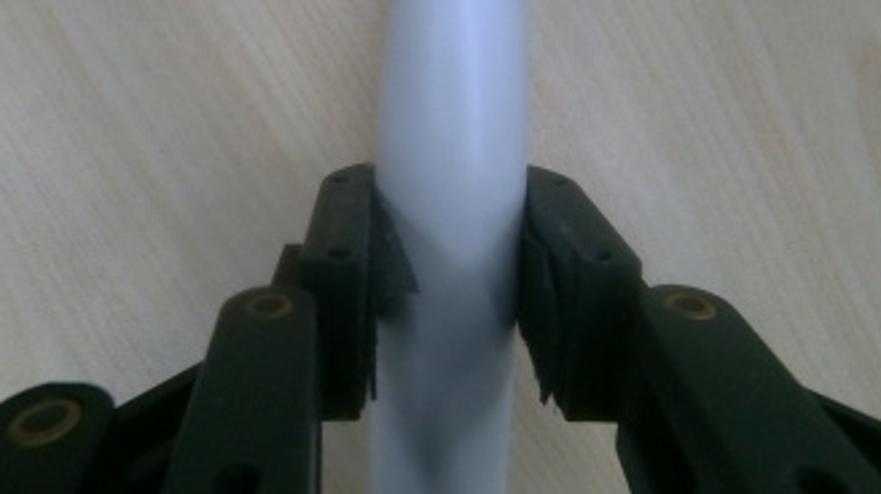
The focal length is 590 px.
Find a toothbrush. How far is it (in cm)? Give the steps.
Position in the image: (449, 173)
Endpoints: (377, 170), (524, 173)
Span in pixels = √((524 - 377)² + (173 - 170)²) = 147 px
Physical span ≈ 2.2 cm
Distance from the camera = focal length × physical span / span in pixels = 590 × 2.2 / 147 = 8.8 cm
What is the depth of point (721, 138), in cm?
13.2
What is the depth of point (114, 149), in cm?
12.5
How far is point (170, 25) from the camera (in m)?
0.124
